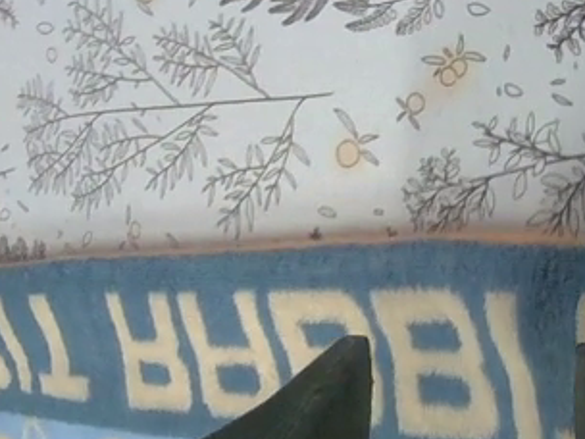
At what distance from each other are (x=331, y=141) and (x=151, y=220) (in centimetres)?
9.0

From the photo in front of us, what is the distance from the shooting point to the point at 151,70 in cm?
30.9

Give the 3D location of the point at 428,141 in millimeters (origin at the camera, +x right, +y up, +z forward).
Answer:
(37, 21, 225)

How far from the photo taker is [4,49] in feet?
1.234

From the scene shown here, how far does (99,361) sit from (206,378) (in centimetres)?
5.7

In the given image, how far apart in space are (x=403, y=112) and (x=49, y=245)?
0.604ft

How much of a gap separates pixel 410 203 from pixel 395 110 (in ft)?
0.086

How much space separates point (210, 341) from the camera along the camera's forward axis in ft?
0.905

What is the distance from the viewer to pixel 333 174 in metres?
0.250

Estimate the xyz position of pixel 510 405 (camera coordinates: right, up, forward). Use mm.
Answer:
(53, -46, 199)

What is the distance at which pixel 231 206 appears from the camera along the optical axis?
283 millimetres

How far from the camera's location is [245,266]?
0.260m

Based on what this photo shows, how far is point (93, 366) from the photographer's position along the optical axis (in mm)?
325

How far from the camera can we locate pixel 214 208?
288 millimetres

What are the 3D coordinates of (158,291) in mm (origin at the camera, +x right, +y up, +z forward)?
(-42, -24, 286)

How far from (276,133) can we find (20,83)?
14.8 cm

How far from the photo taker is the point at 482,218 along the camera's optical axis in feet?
0.703

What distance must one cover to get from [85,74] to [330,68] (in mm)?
123
